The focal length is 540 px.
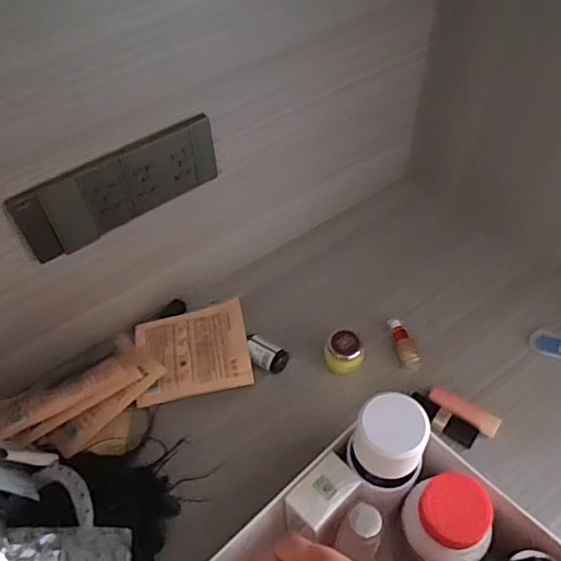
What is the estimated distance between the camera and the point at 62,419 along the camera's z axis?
0.518 m

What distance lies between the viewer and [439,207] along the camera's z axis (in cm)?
66.4

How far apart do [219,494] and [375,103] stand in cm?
46.6

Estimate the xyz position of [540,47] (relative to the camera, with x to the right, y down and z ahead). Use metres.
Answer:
(0.254, -0.228, 0.528)

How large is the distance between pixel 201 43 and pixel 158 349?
0.342 m

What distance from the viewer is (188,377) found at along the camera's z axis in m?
0.580

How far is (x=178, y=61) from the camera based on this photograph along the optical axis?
1.953ft

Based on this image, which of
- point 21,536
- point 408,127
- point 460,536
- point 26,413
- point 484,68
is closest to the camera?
point 460,536

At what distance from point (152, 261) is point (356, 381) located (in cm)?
26.8

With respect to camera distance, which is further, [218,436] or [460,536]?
[218,436]

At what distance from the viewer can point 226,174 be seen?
63.5 centimetres

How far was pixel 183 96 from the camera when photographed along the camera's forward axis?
1.983 feet

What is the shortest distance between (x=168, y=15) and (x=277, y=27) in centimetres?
12.1

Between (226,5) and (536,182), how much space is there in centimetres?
39.2

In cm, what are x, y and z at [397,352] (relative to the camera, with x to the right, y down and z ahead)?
(13.1, 8.1, 60.6)

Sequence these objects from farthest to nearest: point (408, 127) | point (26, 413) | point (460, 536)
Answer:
point (408, 127), point (26, 413), point (460, 536)

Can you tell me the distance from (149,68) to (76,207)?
20.2 centimetres

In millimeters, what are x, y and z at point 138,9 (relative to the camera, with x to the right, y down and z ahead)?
(-150, -285, 568)

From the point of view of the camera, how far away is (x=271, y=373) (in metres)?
0.592

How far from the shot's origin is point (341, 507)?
1.355 ft

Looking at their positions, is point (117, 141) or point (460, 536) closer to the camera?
point (460, 536)

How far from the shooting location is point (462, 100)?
608 millimetres

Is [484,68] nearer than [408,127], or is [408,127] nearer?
[484,68]
